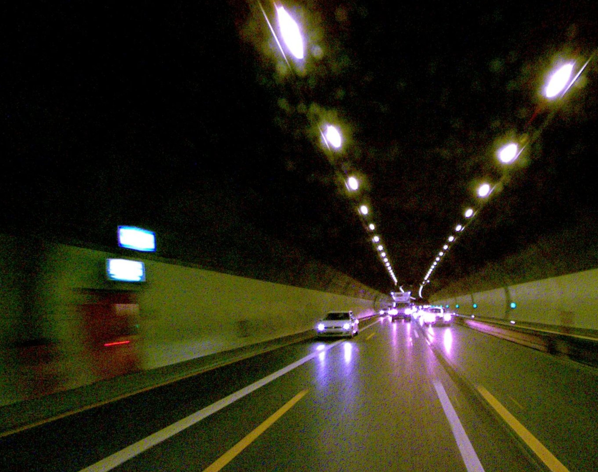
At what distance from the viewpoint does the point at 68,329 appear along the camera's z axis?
32.0 ft

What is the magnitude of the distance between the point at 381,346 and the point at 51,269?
10698mm

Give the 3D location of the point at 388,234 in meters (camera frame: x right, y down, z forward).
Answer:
(7.72, -0.24, 33.57)

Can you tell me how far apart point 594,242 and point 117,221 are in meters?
17.9

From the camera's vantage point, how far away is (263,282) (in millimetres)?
20382

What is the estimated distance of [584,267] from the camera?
57.8 feet

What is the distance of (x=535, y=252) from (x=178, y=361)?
20.9 meters

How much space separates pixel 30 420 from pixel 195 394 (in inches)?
100.0

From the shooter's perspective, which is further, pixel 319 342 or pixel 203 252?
pixel 319 342

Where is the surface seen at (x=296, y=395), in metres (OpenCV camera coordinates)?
(-0.03, 3.10, 7.70)

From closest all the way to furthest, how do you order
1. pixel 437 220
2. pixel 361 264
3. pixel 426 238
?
pixel 437 220
pixel 426 238
pixel 361 264

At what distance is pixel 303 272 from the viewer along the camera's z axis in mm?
25976

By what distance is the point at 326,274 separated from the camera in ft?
103

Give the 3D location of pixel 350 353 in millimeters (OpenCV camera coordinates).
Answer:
(1910, 4244, 14271)

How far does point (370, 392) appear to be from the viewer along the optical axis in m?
7.35

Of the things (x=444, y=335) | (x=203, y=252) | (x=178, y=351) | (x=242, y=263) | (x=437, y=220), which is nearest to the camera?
(x=178, y=351)

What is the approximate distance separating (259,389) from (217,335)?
24.7ft

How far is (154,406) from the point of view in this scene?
780 centimetres

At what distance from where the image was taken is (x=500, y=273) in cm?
3320

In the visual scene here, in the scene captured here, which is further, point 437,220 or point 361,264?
point 361,264

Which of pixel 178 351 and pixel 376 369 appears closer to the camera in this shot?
pixel 376 369

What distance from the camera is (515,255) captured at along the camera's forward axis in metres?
26.5

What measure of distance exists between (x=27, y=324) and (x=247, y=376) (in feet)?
14.2
